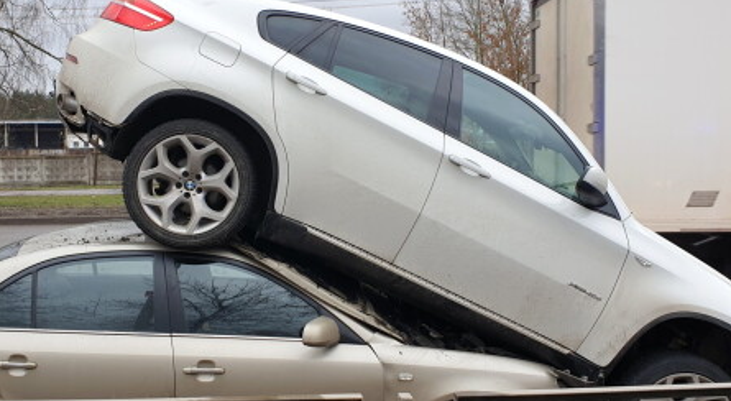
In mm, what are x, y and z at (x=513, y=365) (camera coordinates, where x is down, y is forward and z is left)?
(787, 4257, -701)

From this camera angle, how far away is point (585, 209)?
445cm

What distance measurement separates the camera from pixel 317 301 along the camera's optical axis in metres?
4.21

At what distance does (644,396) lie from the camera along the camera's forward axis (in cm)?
326

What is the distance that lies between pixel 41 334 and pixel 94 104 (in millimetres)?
1184

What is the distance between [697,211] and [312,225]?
5.08 metres

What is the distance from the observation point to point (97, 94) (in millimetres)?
4379

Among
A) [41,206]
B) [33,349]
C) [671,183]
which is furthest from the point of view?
[41,206]

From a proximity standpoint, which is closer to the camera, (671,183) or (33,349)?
(33,349)

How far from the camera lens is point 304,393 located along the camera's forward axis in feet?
13.2

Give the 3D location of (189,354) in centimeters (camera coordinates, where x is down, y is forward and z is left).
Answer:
(71, 400, 81)

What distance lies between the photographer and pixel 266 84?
14.0 ft

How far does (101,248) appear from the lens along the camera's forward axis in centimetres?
424

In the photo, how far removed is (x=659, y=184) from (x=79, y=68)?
5527mm

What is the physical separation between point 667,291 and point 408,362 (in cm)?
135

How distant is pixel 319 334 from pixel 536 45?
667 centimetres

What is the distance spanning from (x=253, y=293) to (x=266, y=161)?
0.66 metres

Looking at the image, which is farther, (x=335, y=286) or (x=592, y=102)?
(x=592, y=102)

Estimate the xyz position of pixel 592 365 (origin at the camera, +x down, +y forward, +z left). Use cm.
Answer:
(81, 442, -111)

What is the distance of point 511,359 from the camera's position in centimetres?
433

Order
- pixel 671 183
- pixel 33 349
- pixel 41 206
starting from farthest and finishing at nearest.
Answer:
pixel 41 206
pixel 671 183
pixel 33 349

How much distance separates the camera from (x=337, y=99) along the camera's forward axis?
4271 millimetres

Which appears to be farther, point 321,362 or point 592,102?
point 592,102
